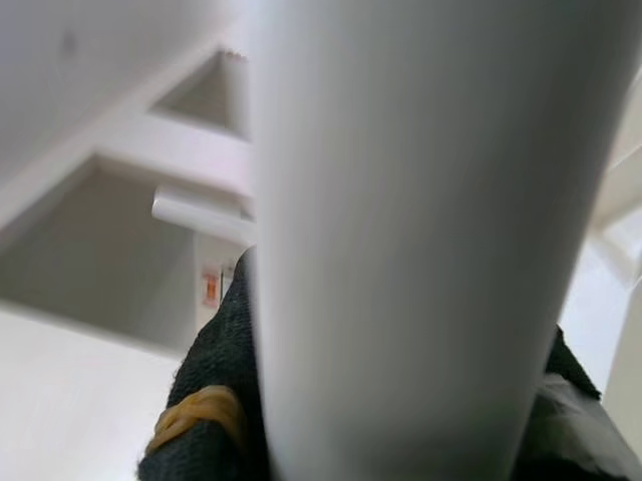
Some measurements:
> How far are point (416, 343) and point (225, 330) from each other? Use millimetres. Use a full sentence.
Point (416, 343) and point (225, 330) sit about 32 millimetres from each other.
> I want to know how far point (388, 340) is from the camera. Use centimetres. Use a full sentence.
The depth of point (388, 340) is 6.1 centimetres.
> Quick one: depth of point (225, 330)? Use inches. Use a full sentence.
The camera is separated from point (225, 330) by 2.7 inches.
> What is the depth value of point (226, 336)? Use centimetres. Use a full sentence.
Looking through the camera, point (226, 336) is about 6.9 centimetres away.
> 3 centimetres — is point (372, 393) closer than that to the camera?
No
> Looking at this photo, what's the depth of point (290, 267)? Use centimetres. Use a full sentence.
Relative to the camera, point (290, 267) sits at a depth of 6.2 centimetres.
